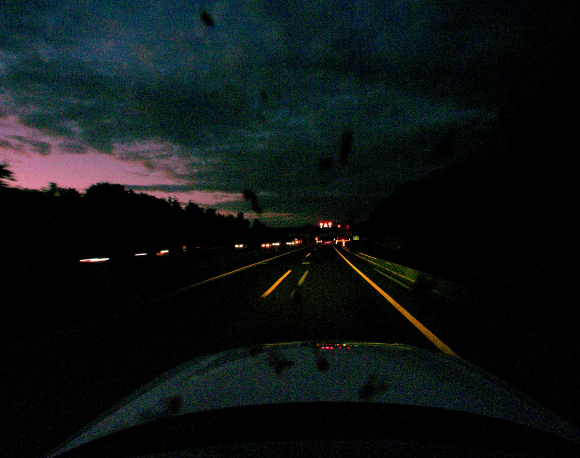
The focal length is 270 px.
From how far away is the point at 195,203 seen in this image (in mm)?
81152

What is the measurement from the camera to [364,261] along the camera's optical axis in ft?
59.3

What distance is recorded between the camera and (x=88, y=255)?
131 ft

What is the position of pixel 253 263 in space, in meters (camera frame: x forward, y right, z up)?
(18.66, -2.38, -2.36)

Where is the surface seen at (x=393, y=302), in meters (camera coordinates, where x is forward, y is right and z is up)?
(6.12, 2.46, -1.72)

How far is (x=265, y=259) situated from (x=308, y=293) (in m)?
14.6

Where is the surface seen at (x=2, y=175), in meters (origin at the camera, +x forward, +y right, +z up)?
(39.57, -37.00, 6.82)

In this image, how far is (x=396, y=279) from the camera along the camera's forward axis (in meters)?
9.57

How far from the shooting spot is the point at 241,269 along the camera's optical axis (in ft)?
48.9

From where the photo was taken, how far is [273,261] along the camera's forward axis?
20.1 metres

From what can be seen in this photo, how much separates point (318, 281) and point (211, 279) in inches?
174

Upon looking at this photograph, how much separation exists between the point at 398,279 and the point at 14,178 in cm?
5294

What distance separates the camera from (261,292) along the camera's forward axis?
26.4ft

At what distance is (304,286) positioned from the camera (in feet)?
28.8

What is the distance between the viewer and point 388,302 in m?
6.20

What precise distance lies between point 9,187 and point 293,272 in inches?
1824
